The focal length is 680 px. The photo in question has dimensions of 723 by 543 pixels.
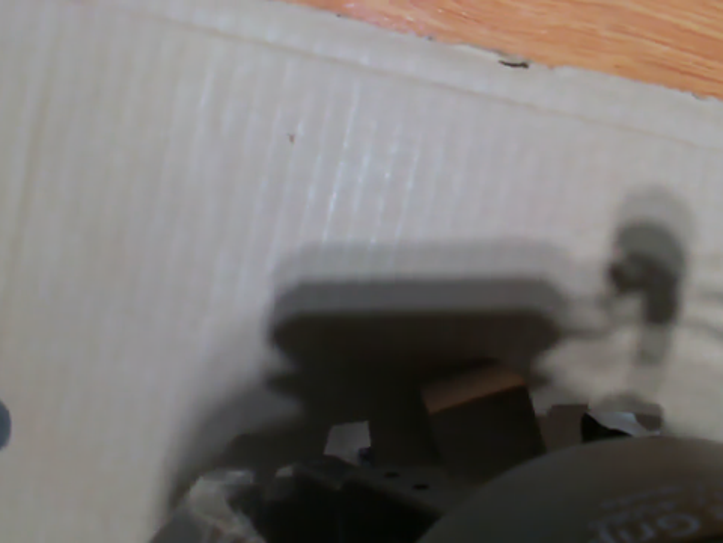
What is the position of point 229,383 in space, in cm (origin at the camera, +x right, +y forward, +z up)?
(-4.4, 22.9, -3.8)

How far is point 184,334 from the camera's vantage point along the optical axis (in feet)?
0.744

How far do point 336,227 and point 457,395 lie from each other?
0.220 ft

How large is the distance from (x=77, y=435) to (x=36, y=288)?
0.050 meters

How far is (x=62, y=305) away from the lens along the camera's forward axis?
224 millimetres

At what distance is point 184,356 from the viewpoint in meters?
0.227

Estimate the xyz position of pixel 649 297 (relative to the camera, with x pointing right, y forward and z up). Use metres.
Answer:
(0.098, 0.233, -0.009)

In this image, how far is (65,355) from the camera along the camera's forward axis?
226 mm

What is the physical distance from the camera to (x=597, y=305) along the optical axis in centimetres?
23.2

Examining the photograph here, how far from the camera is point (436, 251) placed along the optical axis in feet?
0.750

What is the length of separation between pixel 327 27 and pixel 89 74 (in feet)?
0.255

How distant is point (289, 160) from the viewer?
224 millimetres

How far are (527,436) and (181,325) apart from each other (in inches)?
4.58

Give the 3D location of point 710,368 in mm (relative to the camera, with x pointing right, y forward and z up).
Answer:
(120, 236, -33)

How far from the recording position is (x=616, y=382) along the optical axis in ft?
0.769

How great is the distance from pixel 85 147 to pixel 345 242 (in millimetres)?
90

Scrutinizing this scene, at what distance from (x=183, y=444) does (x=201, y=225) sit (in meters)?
0.074

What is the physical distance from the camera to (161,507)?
0.231 meters
